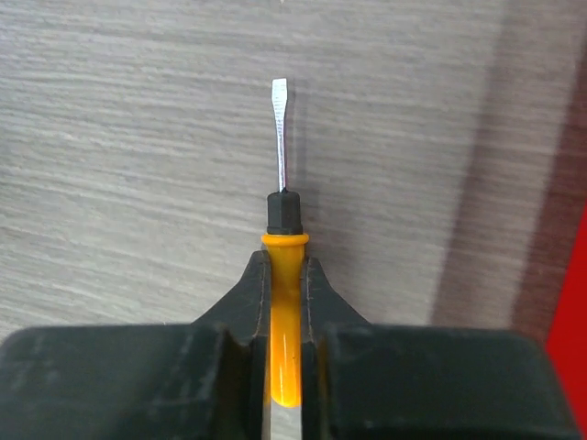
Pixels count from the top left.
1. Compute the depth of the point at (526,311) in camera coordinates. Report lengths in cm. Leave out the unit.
13.9
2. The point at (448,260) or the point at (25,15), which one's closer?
point at (448,260)
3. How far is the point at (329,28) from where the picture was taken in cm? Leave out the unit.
14.4
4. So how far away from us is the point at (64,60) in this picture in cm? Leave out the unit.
16.5
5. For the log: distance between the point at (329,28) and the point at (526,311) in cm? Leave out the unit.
13.6
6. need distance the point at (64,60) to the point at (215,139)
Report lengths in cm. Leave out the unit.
8.3
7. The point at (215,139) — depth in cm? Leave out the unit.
15.6
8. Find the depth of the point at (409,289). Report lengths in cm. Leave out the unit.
14.6
